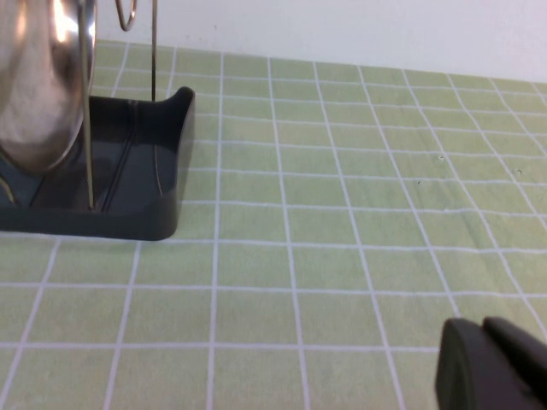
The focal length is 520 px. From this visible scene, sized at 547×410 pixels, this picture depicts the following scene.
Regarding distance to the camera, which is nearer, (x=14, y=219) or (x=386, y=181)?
(x=14, y=219)

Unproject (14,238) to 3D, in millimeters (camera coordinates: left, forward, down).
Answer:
(169, 345, 15)

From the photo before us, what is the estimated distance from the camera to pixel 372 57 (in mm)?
624

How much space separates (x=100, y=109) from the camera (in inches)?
17.43

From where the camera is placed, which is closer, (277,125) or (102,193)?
(102,193)

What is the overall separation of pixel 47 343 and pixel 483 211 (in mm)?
346

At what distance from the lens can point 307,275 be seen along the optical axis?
0.36 meters

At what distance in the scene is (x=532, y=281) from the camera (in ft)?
1.26

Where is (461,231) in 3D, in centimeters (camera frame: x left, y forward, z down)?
(-15.1, 41.5, 1.3)

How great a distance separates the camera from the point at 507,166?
0.50m

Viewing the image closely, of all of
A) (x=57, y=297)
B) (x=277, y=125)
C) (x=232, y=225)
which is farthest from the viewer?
(x=277, y=125)

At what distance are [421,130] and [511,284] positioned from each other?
0.21 meters

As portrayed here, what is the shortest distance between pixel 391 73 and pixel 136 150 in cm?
34.0

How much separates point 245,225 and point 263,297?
6.9 centimetres

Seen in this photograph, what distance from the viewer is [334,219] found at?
0.41 meters

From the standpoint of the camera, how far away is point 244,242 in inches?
14.67

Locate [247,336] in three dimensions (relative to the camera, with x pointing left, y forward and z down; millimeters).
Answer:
(15, 312, 72)

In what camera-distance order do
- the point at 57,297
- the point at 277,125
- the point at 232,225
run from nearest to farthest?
the point at 57,297
the point at 232,225
the point at 277,125

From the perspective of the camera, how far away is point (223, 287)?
338mm

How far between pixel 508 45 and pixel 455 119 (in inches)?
5.91

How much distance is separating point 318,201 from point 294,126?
113mm

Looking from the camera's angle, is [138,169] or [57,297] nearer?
[57,297]

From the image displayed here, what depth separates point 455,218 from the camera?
1.403 ft
